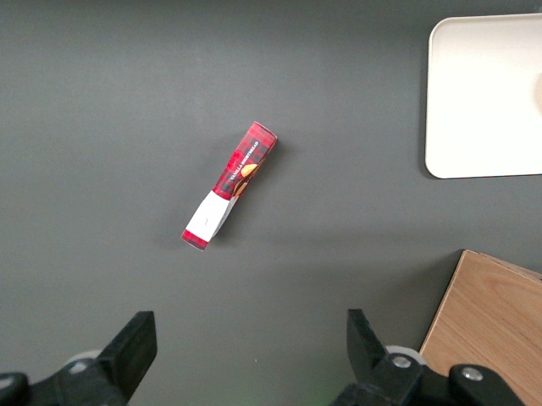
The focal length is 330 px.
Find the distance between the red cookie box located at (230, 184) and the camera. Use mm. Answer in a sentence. Seen from the camera, the red cookie box located at (230, 184) lies at a depth of 494 millimetres.
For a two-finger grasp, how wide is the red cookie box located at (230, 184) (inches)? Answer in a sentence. The width of the red cookie box located at (230, 184) is 1.6 inches.
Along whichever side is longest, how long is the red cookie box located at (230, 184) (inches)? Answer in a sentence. The overall length of the red cookie box located at (230, 184) works out to 8.4 inches.
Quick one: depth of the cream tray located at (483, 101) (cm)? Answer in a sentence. The camera sees the cream tray located at (483, 101) at a depth of 56.6 centimetres.
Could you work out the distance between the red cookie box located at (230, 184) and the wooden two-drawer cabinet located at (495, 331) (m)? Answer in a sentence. The vector from the red cookie box located at (230, 184) to the wooden two-drawer cabinet located at (495, 331) has a length of 0.445 metres.
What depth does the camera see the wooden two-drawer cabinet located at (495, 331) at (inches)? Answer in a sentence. Measured from the camera, the wooden two-drawer cabinet located at (495, 331) is 18.8 inches away.
